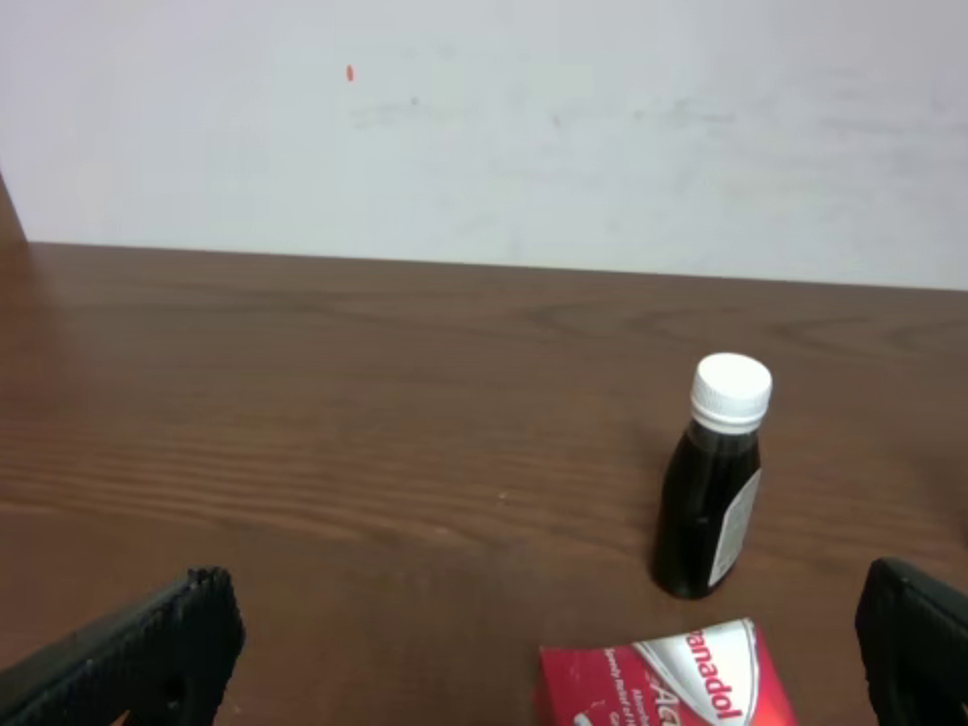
Best lateral move for the gripper to line up with the box at (668,682): right.
The vertical direction in the picture that takes the box at (668,682) to the bottle is up.
Relative to the gripper, the bottle is on the right.
